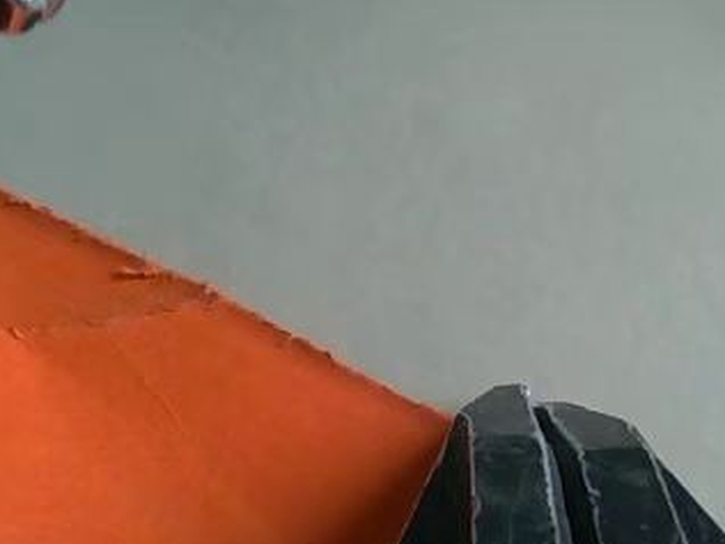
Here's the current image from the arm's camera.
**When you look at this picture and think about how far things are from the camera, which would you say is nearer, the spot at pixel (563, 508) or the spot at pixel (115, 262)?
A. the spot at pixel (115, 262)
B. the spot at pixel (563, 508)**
B

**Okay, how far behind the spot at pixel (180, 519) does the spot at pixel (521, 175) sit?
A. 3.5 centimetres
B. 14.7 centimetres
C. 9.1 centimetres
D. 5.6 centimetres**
A

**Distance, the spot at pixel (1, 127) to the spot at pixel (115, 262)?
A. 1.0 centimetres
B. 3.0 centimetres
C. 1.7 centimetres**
B

